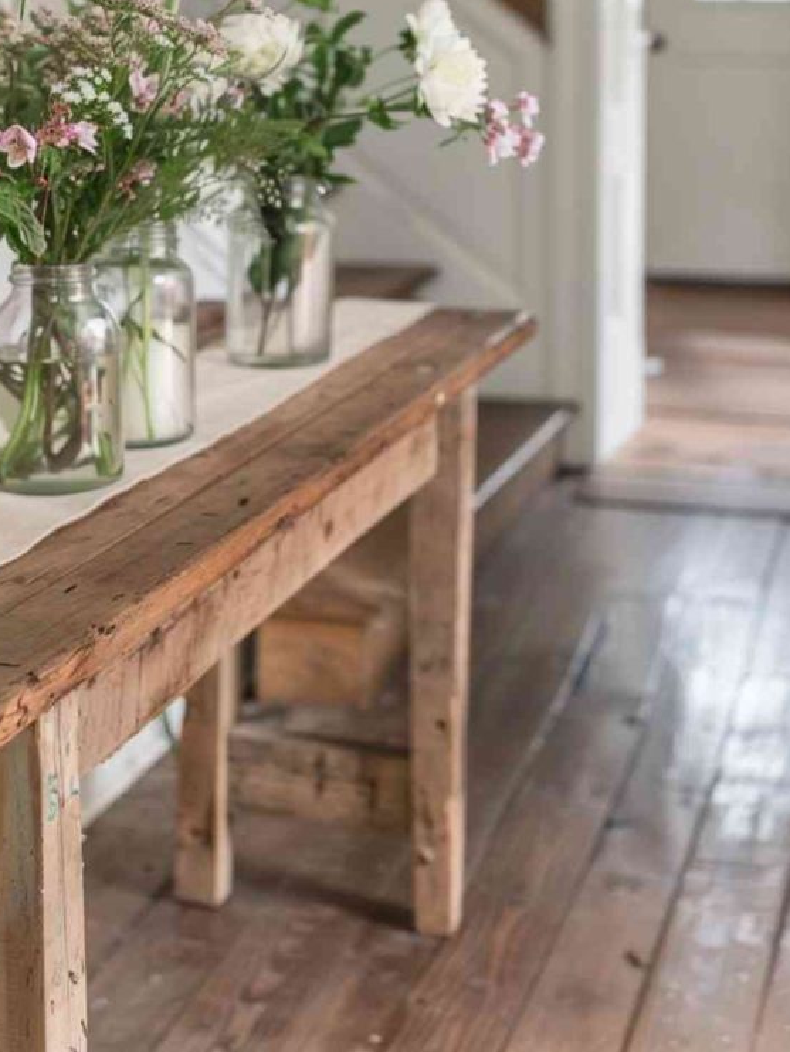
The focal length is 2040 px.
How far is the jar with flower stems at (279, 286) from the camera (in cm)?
244.9
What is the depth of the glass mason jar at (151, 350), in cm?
208.8
